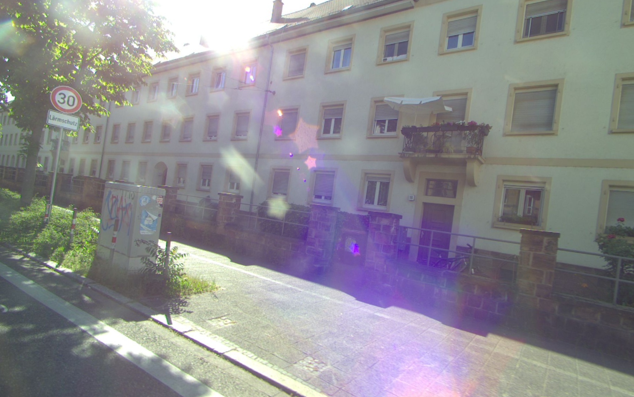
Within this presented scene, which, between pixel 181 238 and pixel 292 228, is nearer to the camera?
pixel 292 228

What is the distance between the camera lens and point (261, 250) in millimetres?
9316

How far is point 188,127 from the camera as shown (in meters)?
23.4

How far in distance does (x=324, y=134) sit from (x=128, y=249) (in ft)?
38.1

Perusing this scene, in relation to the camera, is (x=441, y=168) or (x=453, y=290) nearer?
(x=453, y=290)

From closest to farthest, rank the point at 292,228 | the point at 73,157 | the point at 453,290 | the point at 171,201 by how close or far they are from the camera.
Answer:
the point at 453,290
the point at 292,228
the point at 171,201
the point at 73,157

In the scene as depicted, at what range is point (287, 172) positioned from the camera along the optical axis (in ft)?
57.5

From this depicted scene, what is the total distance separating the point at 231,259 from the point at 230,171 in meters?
12.2

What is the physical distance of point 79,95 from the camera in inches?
326

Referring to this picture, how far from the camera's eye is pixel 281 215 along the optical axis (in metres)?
9.80

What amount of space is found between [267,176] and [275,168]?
65cm

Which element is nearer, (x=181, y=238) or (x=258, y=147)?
(x=181, y=238)

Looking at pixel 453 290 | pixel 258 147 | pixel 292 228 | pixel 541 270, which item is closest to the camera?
pixel 541 270

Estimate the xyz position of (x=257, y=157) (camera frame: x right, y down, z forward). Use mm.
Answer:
(-3246, -2117, 18680)

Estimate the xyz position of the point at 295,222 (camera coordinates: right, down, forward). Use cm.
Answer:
(-59, 63, 941)

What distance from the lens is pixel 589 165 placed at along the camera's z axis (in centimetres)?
1015

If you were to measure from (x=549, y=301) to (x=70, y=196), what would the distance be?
21.1 metres

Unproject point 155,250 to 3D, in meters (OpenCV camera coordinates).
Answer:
(-3.00, 0.92, 6.35)

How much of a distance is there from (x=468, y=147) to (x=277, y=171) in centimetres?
955

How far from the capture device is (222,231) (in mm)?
10464

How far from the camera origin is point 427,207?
517 inches

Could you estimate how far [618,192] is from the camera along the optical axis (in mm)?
9853

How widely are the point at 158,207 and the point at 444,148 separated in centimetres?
939
